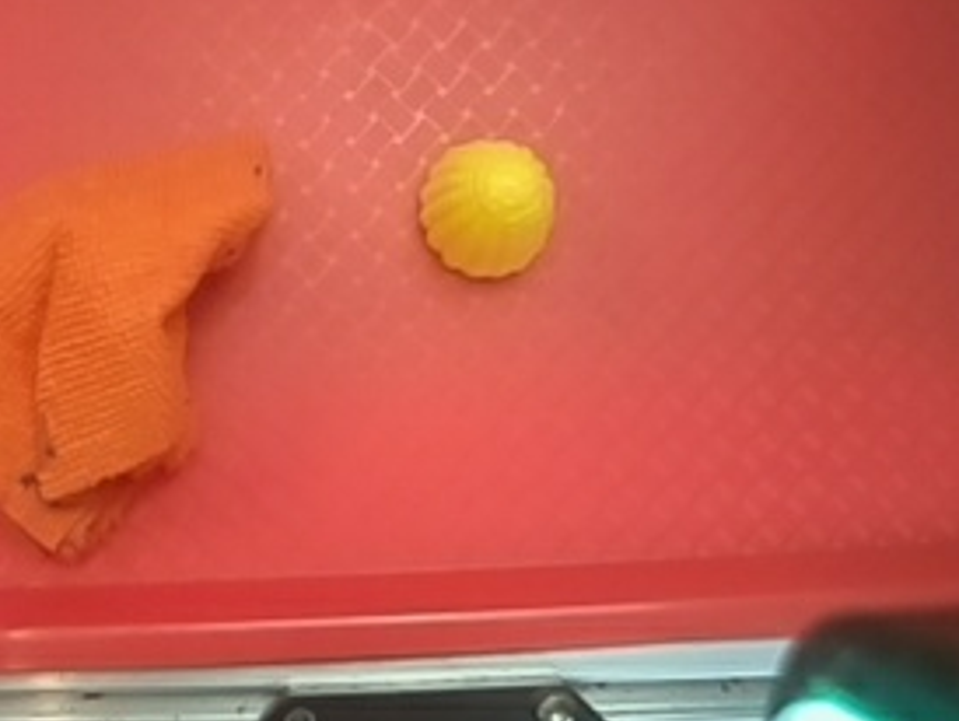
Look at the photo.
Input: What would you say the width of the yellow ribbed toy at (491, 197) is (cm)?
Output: 3.2 centimetres
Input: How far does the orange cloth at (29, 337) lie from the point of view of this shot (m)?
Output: Around 0.269 metres.
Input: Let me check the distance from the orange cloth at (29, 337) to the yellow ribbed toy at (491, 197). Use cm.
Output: Best guess: 11.5 centimetres.
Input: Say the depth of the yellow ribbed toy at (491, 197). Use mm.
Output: It's about 280 millimetres away.
